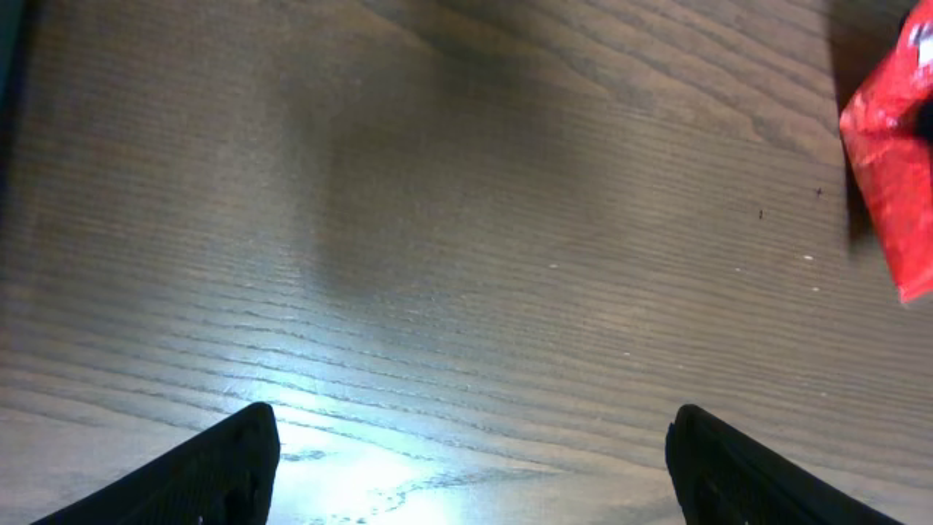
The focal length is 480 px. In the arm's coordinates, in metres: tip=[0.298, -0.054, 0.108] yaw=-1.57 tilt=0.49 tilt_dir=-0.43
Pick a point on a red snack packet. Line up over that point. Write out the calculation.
Red snack packet: pixel (889, 153)
Going straight down, the gripper lands at: (408, 334)
Offset right in the image ≈ 0.236 m
Offset up in the image ≈ 0.089 m
Image right, in the arm's axes = (cos(yaw), sin(yaw)) = (cos(-1.57), sin(-1.57)) = (0.001, -1.000)
Image up, in the arm's axes = (-sin(yaw), cos(yaw)) = (1.000, 0.001)
Move = offset right × image right + offset up × image up = 0.236 × (0.001, -1.000) + 0.089 × (1.000, 0.001) = (0.089, -0.236) m
Target = tip + move = (0.298, -0.054) + (0.089, -0.236) = (0.387, -0.290) m
Length of the move = √(0.089² + (-0.236)²) = 0.252 m
Lined up already (within 0.02 m)? 0.252 ≥ 0.02, so no
